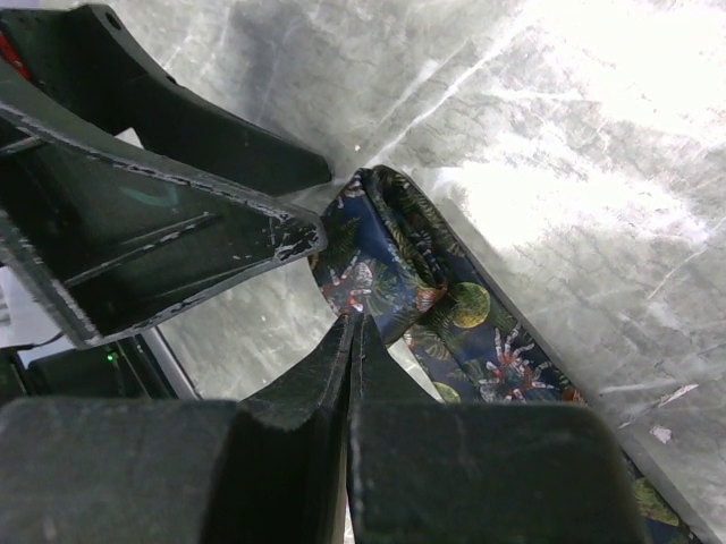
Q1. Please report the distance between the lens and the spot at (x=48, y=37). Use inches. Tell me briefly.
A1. In this image, the depth of the spot at (x=48, y=37) is roughly 6.6 inches.

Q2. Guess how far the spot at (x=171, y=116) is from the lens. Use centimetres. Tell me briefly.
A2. Measured from the camera, the spot at (x=171, y=116) is 19.7 centimetres away.

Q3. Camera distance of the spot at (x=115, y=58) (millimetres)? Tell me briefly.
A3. The distance between the lens and the spot at (x=115, y=58) is 186 millimetres.

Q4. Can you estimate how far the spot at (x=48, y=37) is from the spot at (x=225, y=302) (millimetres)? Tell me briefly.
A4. A string stretched from the spot at (x=225, y=302) to the spot at (x=48, y=37) would measure 172 millimetres.

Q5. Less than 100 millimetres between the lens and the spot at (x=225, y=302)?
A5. No

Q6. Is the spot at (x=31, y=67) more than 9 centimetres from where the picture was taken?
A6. Yes

